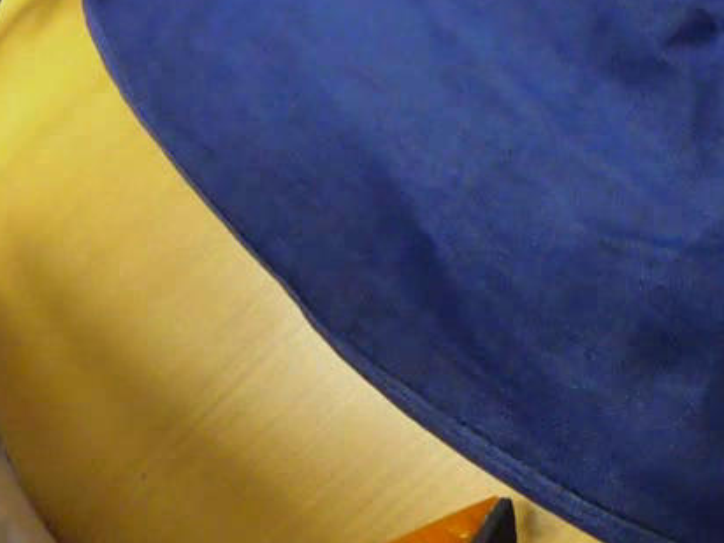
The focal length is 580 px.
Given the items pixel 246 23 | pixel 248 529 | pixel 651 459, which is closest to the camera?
pixel 651 459

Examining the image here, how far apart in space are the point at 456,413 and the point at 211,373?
0.342ft

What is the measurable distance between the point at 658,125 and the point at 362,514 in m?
0.189

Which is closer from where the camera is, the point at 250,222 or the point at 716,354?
the point at 716,354

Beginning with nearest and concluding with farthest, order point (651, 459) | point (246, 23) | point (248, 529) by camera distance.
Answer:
point (651, 459), point (248, 529), point (246, 23)

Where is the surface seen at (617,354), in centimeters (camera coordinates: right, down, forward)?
(7.6, 2.9, 15.5)

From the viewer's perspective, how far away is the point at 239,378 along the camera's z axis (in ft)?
0.703

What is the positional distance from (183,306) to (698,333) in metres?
0.201

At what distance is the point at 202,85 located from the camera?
274mm

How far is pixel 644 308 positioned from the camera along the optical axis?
156 mm

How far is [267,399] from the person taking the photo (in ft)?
0.678

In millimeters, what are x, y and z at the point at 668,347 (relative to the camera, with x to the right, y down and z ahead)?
(91, 27, 150)

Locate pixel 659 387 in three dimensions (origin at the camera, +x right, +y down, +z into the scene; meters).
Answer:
(0.085, 0.040, 0.146)

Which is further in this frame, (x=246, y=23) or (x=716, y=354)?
(x=246, y=23)

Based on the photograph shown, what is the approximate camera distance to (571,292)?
167 millimetres

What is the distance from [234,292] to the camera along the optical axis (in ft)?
0.745

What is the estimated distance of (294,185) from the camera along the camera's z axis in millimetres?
225

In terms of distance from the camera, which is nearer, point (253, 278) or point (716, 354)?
point (716, 354)

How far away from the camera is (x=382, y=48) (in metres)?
0.238

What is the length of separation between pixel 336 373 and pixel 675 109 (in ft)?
0.543

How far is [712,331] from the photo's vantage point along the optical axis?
0.477 ft

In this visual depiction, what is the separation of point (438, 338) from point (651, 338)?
2.66 inches

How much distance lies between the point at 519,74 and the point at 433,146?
49 mm
